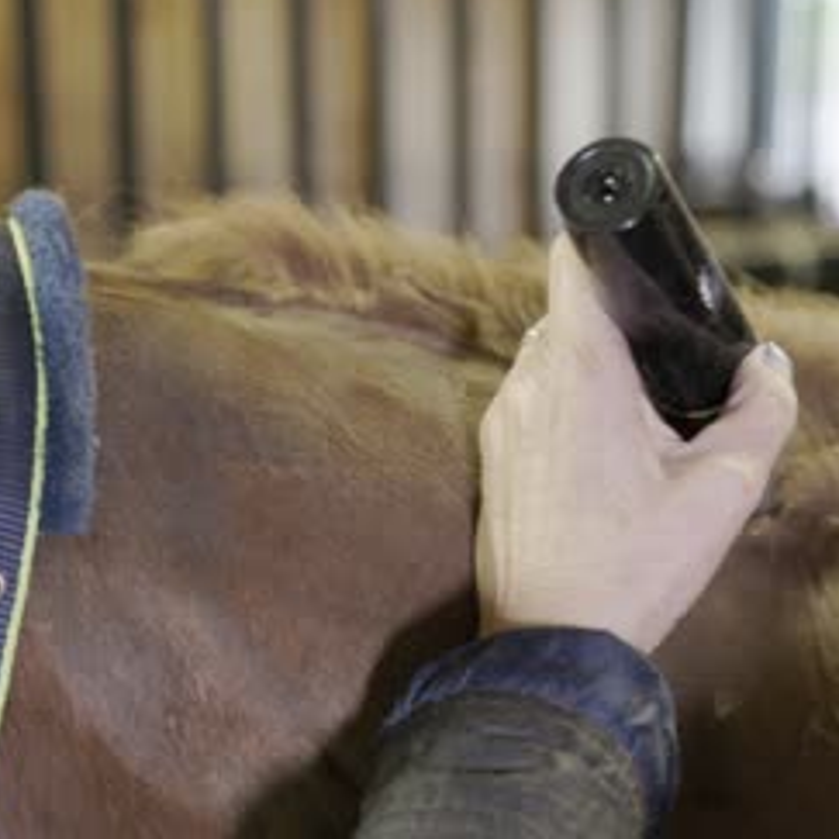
Looking through the camera, the electric clipper near (x=654, y=277) is about 101.2 cm away.
The real-world distance between the blue denim jacket cuff near (x=567, y=688) and the electric clipper near (x=654, y=277) is approximately 15.6 cm.
The distance from the camera to the blue denim jacket cuff near (x=567, y=688) is 98.9 cm.
The range from the camera to the spot at (x=371, y=367) is 112.9 cm.
The distance from the camera to the spot at (x=67, y=692) comes out to 101.5 cm.
The distance from the camera to the spot at (x=350, y=440) is 109.1 cm.
